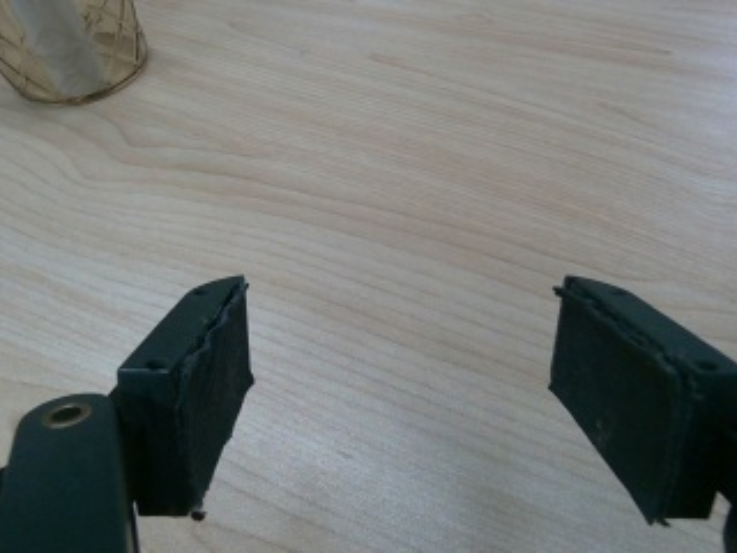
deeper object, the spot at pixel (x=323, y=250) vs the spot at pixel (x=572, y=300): the spot at pixel (x=323, y=250)
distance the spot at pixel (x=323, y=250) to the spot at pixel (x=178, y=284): 5.3 centimeters
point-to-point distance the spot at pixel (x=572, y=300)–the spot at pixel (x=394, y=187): 11.9 centimeters
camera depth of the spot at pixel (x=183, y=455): 6.8 centimeters
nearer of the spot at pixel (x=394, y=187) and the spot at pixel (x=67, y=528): the spot at pixel (x=67, y=528)
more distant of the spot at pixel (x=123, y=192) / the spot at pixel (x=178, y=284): the spot at pixel (x=123, y=192)
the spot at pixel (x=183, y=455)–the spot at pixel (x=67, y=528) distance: 2.1 centimeters
